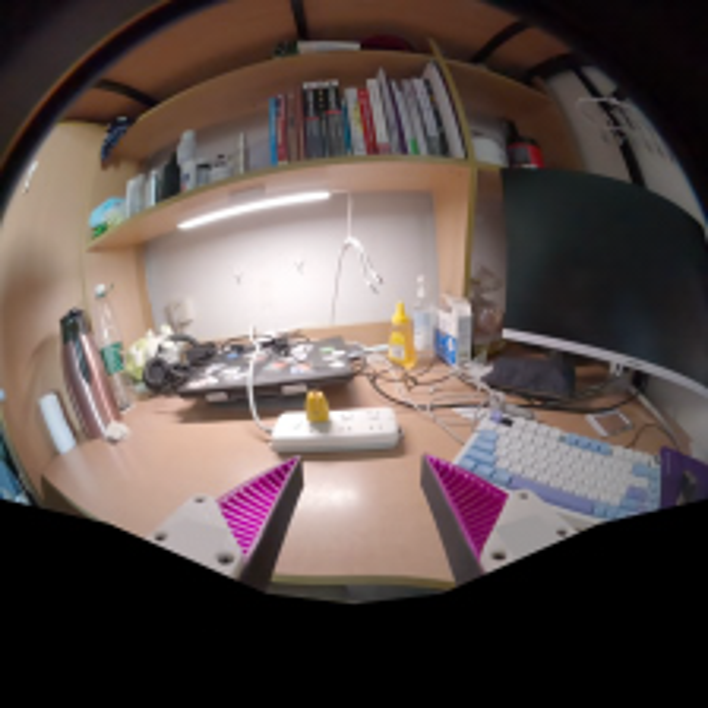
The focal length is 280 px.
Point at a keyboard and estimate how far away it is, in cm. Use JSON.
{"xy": [576, 466], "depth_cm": 22.1}
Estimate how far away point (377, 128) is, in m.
0.416
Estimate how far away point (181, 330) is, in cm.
86.0
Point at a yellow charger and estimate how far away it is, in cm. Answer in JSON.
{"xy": [317, 406], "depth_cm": 38.5}
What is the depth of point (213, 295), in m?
0.863
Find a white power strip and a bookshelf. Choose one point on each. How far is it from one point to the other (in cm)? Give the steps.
White power strip: at (336, 431), depth ≈ 37.3 cm
Bookshelf: at (333, 128), depth ≈ 43.5 cm
Gap in the image plane ≈ 58.4 cm
Depth gap = 43.5 - 37.3 = 6.2 cm
Total distance = √(gap in the image plane² + depth gap²) = √(58.4² + 6.2²) = 58.7 cm
